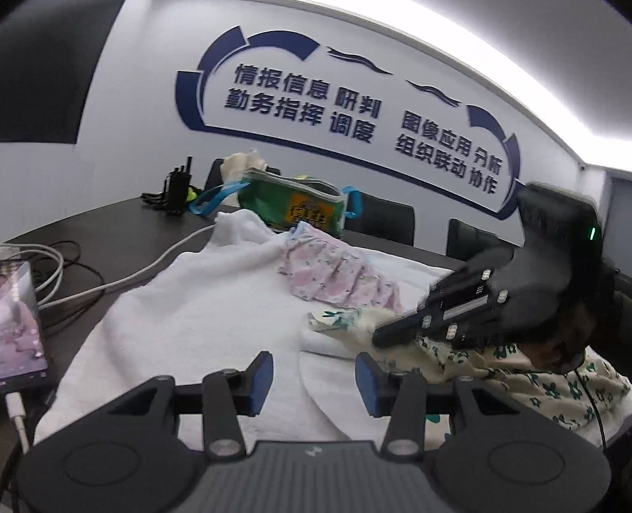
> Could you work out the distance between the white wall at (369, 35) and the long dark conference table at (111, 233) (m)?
3.04
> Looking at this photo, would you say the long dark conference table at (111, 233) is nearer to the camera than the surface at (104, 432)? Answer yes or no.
No
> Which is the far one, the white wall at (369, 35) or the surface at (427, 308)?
white wall at (369, 35)
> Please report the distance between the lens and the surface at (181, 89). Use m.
2.27
